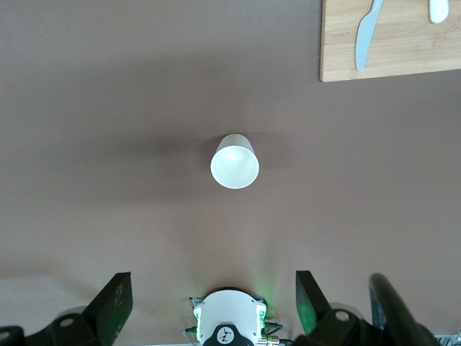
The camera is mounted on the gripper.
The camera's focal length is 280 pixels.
(1) Tell me the horizontal and vertical moves to align the end effector with the white cup at (x=234, y=161). I need it in cm. Tell me briefly.
Solution: Approximately 1.8 cm to the right and 4.3 cm up.
(2) would 23 cm of forward travel leave the gripper short of the white cup at (x=234, y=161)
Reply YES or NO.
Solution: YES
